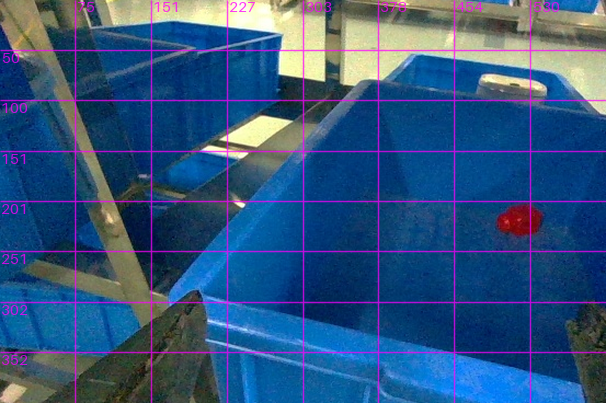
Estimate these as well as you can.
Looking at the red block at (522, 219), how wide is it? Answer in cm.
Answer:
6.3
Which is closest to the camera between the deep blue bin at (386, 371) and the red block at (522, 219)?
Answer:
deep blue bin
